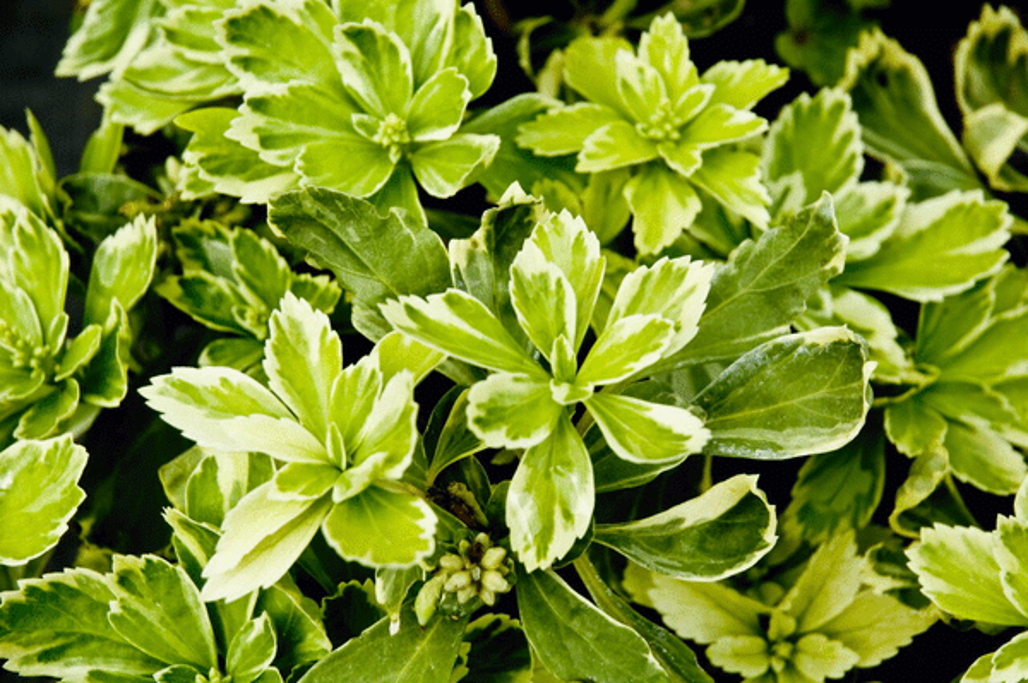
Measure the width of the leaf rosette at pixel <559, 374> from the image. 8.7 cm
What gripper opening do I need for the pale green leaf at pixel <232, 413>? 2.0 cm
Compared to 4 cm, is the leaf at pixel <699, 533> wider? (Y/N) N
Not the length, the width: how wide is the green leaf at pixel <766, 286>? 2.4 cm
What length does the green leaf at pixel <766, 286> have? 6.2 cm
